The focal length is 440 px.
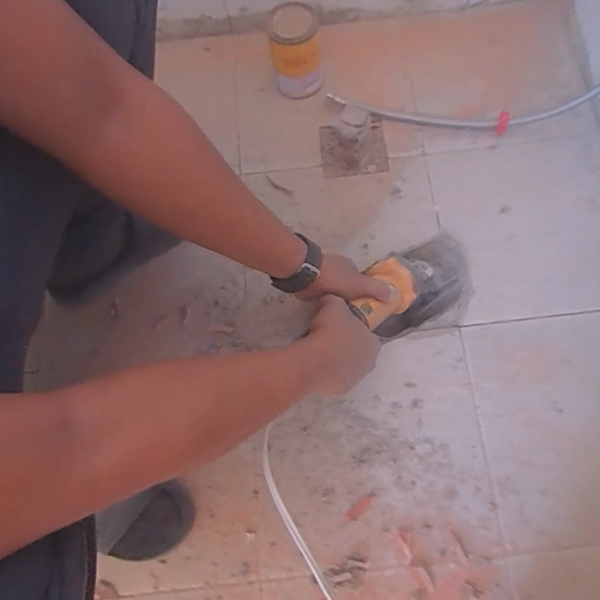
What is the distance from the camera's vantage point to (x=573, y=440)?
1.715 ft

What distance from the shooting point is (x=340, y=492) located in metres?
0.53

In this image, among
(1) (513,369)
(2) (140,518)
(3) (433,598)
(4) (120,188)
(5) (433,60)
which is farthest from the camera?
(5) (433,60)

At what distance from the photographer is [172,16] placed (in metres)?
0.86

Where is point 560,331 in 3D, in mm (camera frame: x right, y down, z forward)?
(366, 46, 584)

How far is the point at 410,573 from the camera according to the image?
0.48 m

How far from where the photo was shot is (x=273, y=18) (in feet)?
2.43

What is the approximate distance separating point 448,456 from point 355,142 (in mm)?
474

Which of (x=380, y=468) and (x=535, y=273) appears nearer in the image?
(x=380, y=468)

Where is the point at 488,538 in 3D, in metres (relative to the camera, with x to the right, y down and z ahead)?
(0.233, 0.294, 0.487)

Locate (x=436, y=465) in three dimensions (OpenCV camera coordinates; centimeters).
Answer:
(17.7, 21.5, 52.9)

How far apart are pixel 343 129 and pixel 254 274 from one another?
0.25m

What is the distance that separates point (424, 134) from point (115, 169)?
1.729ft

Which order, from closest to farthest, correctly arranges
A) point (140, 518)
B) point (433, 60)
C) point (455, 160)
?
point (140, 518) < point (455, 160) < point (433, 60)

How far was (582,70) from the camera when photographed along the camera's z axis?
2.457 feet

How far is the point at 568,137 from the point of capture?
2.309 feet

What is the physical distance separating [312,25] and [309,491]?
0.69 metres

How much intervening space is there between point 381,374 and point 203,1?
711 mm

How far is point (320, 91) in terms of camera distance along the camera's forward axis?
0.79m

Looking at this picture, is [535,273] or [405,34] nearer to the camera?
[535,273]

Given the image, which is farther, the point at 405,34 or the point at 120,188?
the point at 405,34

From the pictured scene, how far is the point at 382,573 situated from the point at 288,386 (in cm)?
29.2

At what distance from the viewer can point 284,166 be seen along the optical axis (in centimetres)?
75.2
